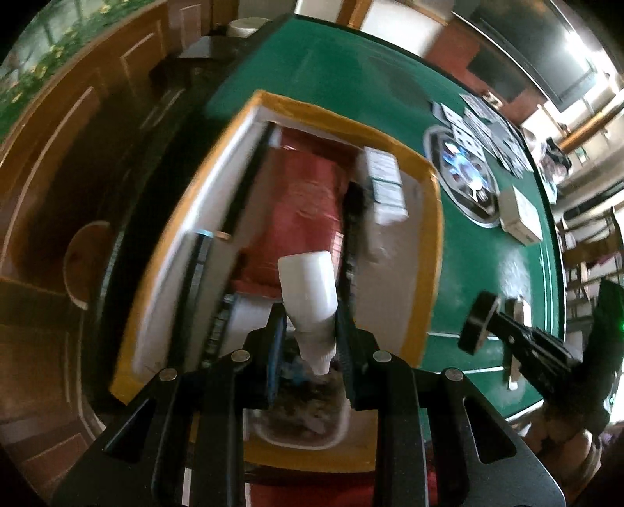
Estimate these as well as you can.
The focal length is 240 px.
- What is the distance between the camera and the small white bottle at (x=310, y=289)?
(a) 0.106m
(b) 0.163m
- a
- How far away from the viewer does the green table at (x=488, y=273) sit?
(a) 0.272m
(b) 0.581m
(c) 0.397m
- a
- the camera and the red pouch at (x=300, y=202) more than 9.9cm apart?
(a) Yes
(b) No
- a
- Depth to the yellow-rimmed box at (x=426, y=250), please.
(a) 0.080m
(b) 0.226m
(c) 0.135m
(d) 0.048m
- b
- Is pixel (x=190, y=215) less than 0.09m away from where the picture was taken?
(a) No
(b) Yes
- a
